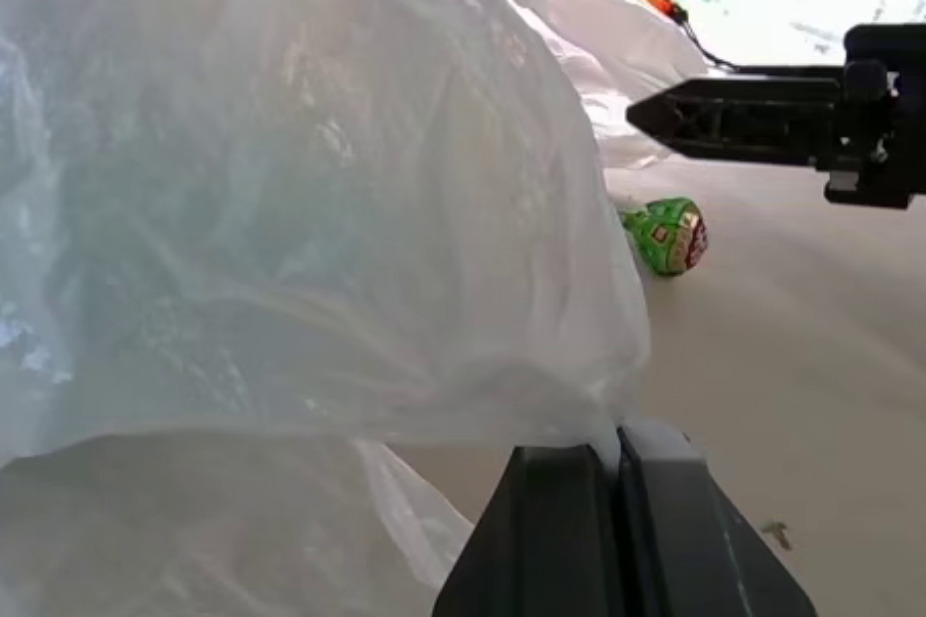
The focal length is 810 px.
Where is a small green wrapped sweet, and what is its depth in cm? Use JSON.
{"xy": [668, 236], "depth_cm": 25.9}
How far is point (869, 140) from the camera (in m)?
0.26
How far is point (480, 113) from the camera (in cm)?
9.4
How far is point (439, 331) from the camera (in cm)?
8.8
